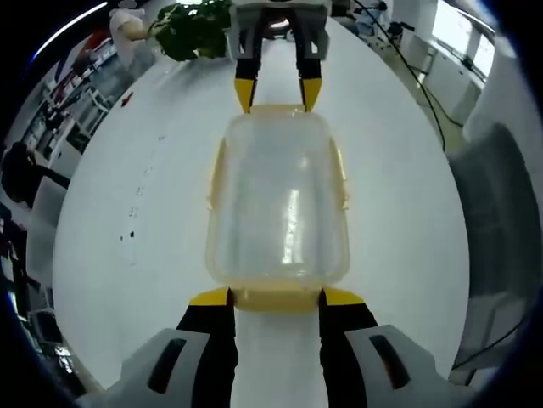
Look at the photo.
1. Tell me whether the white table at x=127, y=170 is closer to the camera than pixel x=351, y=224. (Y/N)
N
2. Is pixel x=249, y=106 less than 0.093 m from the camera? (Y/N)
N
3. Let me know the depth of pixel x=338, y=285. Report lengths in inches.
7.4 in
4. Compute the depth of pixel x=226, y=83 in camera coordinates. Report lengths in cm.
36.4 cm
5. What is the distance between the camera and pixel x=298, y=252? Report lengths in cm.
20.2 cm
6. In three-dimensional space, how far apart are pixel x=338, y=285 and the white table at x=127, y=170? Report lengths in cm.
44.7 cm
